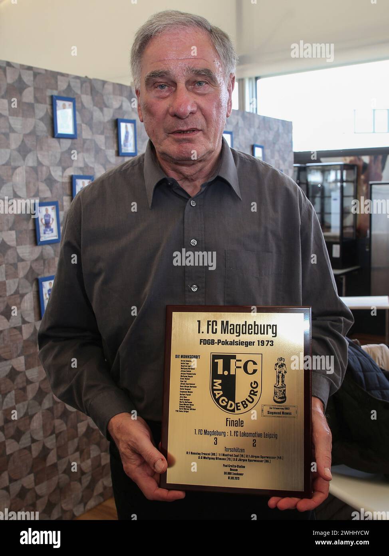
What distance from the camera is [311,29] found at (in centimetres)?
600

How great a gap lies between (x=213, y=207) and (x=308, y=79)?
22.1 ft

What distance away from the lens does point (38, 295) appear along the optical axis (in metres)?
2.74

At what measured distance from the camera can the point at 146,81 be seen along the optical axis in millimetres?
1246

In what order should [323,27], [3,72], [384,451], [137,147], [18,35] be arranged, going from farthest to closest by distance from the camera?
[18,35] → [323,27] → [137,147] → [3,72] → [384,451]

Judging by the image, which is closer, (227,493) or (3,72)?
(227,493)

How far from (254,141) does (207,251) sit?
373 centimetres

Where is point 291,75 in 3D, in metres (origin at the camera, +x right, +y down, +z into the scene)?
(1.50, -3.12, 7.39)

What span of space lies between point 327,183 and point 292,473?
6721 millimetres

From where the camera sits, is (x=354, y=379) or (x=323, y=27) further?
(x=323, y=27)

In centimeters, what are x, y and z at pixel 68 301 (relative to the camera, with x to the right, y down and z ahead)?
(-37, 7, 139)

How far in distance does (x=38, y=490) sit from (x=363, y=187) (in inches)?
255

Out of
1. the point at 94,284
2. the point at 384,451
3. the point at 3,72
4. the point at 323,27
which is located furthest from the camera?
the point at 323,27

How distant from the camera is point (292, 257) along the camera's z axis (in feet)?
4.42

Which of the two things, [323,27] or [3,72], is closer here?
[3,72]

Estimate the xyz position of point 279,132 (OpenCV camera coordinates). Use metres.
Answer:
(0.91, -1.57, 5.15)

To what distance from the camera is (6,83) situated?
2500 millimetres

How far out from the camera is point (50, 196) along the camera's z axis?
277 cm

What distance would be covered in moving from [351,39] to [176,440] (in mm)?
6284

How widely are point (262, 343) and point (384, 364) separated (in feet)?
6.46

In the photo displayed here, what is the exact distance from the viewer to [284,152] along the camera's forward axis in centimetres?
530

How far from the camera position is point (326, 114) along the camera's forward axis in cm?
721

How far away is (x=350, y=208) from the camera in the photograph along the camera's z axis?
24.2 feet
